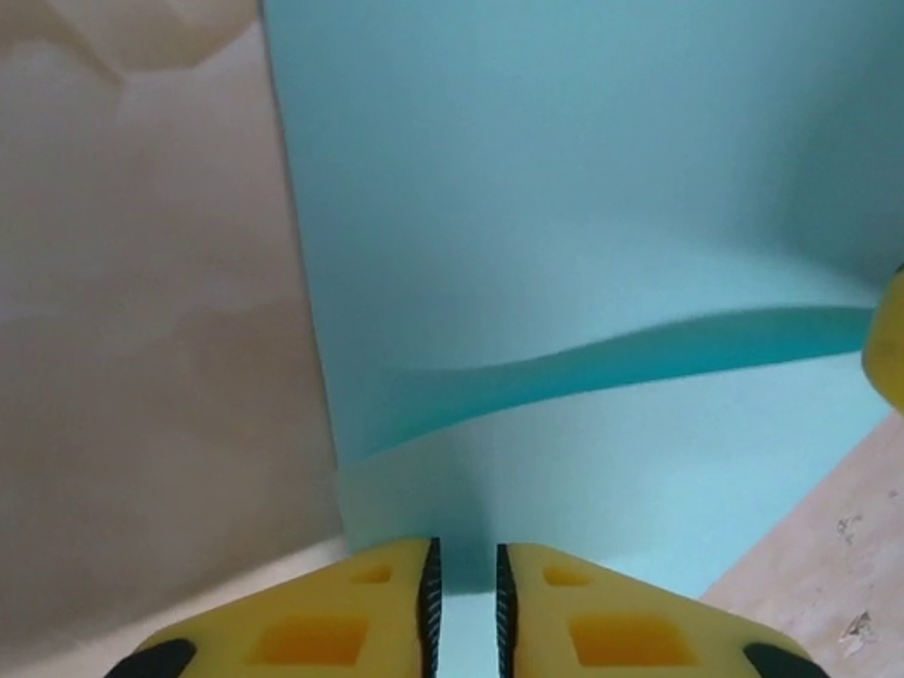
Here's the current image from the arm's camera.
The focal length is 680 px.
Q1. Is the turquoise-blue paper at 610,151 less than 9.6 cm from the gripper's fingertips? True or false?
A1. true

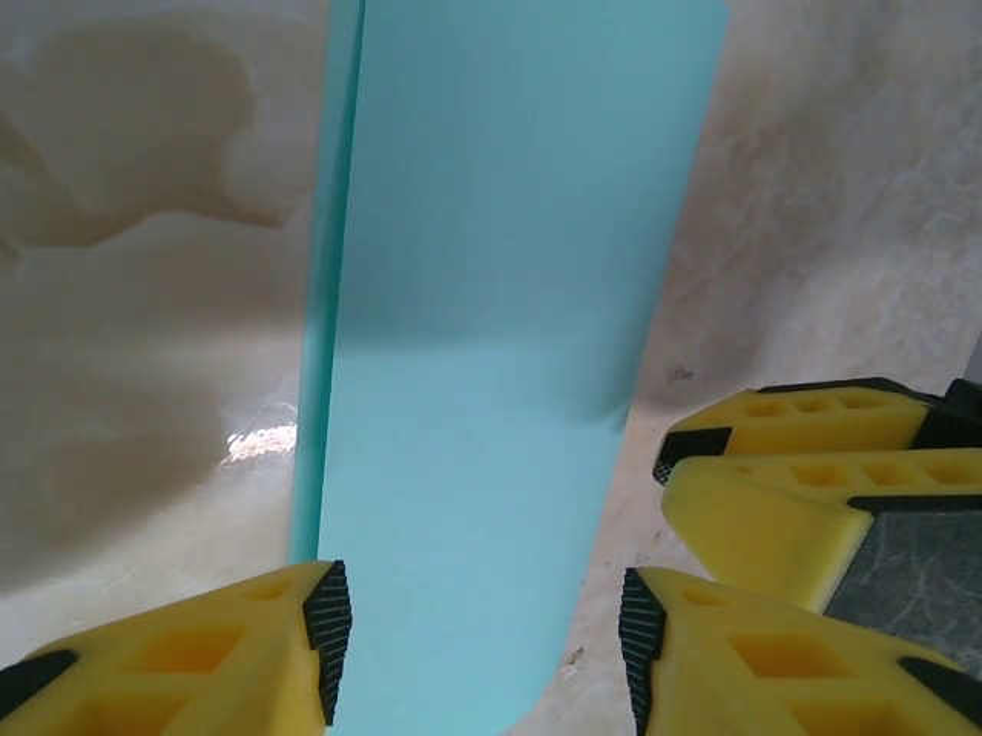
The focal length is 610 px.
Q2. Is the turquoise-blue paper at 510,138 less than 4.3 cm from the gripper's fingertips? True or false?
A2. false

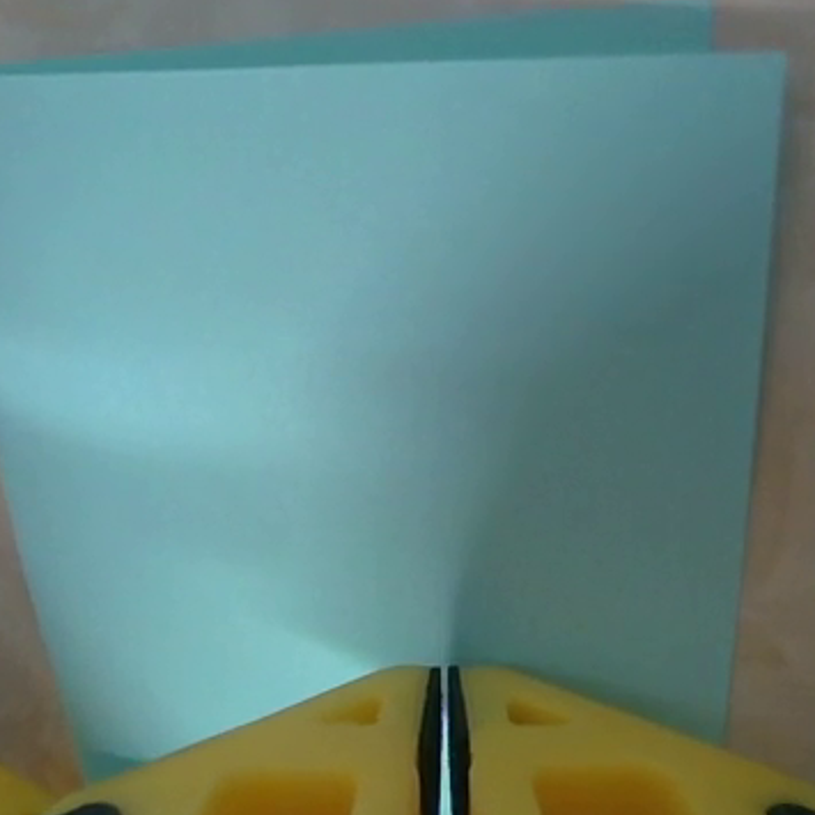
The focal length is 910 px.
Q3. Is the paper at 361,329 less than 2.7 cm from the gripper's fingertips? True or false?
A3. false

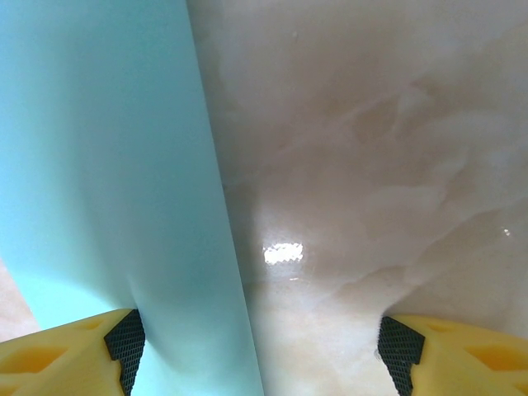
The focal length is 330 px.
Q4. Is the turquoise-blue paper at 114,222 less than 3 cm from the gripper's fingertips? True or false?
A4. false

